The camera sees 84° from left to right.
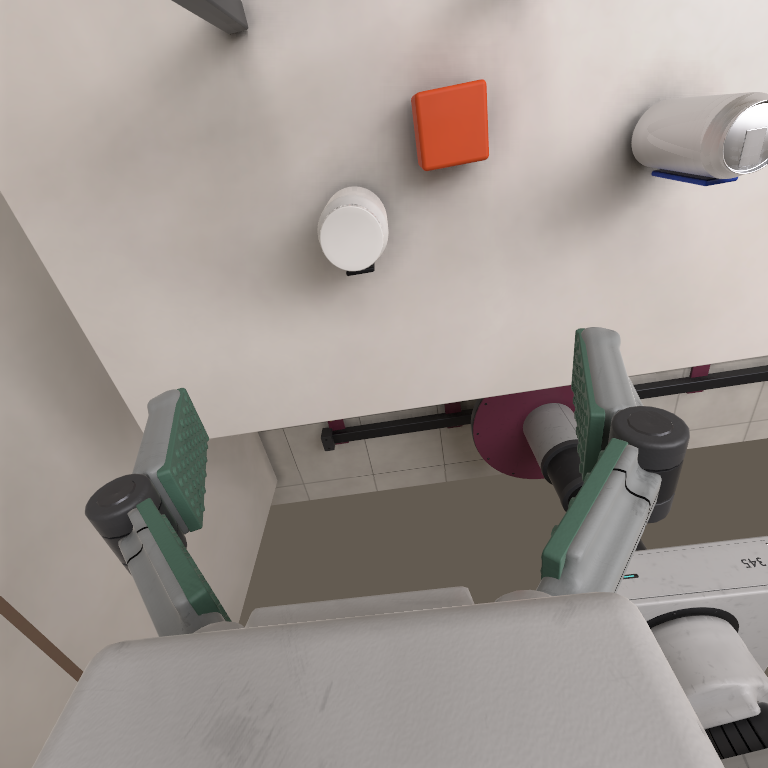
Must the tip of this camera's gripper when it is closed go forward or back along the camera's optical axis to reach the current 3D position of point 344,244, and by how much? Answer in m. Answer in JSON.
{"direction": "forward", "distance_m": 0.218}

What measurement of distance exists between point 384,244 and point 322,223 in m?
0.06

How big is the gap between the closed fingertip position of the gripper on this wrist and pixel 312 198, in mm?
348

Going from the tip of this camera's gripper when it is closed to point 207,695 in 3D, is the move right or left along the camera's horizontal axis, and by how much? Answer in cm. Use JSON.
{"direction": "left", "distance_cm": 2.0}

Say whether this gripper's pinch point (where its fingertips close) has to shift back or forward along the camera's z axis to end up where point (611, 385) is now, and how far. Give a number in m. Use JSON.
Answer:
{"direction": "back", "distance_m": 0.044}

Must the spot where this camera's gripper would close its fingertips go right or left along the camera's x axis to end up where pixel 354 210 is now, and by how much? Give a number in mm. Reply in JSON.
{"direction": "left", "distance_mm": 23}

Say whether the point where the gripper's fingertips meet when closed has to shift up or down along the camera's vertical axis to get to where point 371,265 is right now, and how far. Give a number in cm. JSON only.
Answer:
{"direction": "up", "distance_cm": 11.6}

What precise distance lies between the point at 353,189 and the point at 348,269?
0.280 feet

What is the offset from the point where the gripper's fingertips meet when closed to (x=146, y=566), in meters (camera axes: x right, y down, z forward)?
(-0.052, 0.040, -0.062)

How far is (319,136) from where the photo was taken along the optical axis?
1.347 feet

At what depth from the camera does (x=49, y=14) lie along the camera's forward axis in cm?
36.1

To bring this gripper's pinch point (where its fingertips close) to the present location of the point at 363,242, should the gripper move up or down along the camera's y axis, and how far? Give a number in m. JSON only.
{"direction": "up", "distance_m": 0.125}

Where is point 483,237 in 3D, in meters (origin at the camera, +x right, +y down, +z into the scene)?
(0.108, -0.159, 0.463)

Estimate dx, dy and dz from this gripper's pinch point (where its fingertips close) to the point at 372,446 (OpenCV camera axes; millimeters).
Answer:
(-44, 249, 1550)

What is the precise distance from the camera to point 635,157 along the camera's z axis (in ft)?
1.35

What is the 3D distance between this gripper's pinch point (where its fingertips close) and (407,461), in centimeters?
162.9

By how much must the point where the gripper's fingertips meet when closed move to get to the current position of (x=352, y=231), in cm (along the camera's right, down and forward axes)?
(-2.6, -13.3, 21.2)

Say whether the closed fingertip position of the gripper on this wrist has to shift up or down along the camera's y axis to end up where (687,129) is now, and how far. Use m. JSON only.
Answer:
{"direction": "up", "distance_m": 0.199}

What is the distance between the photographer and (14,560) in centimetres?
64.2
